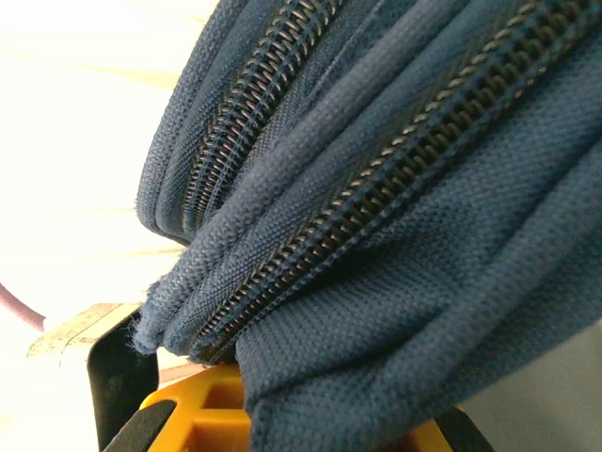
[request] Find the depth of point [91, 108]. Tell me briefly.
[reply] Maybe 0.578 m.
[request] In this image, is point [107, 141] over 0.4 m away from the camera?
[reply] Yes.
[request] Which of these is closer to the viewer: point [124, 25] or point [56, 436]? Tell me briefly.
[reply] Point [56, 436] sits closer.
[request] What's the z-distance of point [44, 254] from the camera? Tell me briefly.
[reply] Somewhere near 0.555 m.
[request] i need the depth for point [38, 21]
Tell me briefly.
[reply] 0.532 m.
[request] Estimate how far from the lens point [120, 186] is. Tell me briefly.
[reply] 0.609 m from the camera.
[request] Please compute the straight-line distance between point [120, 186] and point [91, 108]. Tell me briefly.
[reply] It comes to 0.129 m.
